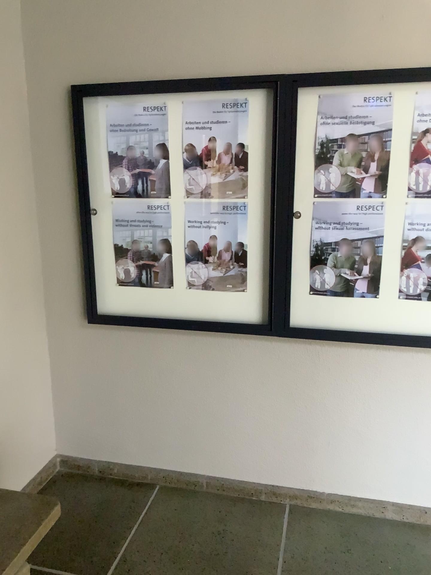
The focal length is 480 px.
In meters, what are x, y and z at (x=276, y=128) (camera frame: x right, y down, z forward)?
(0.26, -0.64, 2.03)

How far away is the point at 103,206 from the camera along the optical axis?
90.6 inches

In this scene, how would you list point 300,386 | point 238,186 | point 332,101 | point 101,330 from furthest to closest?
point 101,330
point 300,386
point 238,186
point 332,101

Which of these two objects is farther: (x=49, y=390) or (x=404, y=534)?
(x=49, y=390)

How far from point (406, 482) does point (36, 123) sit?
244 cm

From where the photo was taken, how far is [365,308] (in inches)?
84.1

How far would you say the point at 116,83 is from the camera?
217 centimetres

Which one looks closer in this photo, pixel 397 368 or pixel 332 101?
pixel 332 101

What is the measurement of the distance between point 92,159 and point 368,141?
123 centimetres

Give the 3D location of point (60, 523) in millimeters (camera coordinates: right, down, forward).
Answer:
(-712, 1119, 2227)

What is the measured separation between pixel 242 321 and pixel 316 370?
42cm

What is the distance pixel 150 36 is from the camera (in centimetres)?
210

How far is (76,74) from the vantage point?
221 cm

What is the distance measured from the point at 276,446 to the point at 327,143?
1.45m

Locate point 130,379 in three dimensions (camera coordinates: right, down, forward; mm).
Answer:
(-437, 510, 2496)

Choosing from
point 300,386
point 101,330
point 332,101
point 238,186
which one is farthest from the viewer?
point 101,330

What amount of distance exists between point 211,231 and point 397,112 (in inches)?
36.2

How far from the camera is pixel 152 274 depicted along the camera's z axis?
2336 millimetres

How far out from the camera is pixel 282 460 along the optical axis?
7.84ft

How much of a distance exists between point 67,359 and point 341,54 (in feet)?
6.43

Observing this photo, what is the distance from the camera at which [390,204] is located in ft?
6.60

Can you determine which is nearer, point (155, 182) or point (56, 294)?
point (155, 182)

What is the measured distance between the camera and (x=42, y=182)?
237cm
